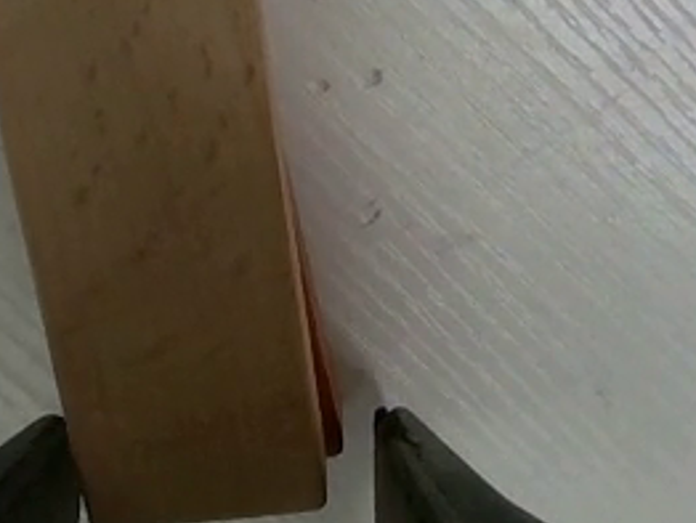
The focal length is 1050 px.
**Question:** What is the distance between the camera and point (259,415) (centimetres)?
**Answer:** Approximately 12.4 cm.

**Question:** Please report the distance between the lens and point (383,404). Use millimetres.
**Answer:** 154 mm.

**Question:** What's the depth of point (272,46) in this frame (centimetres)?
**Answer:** Estimated at 13.9 cm.

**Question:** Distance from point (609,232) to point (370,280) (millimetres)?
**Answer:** Roughly 33 mm in a straight line.

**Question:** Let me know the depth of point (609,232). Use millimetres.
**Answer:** I'd say 148 mm.

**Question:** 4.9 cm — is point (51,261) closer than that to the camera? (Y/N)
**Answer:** N

